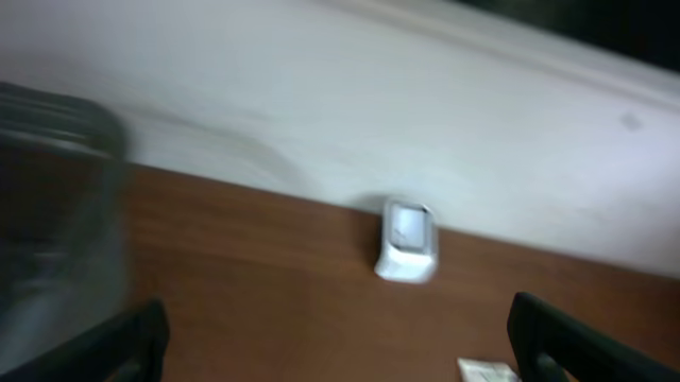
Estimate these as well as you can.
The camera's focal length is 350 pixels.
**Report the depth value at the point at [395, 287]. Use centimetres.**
roughly 60.9 centimetres

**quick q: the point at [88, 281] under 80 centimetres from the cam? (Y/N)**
Y

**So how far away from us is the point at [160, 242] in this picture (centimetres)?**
roughly 54.5 centimetres

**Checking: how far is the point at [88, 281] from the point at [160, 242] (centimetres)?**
roughly 10.9 centimetres

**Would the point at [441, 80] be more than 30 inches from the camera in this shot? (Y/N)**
N

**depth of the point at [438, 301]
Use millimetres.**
roughly 614 millimetres

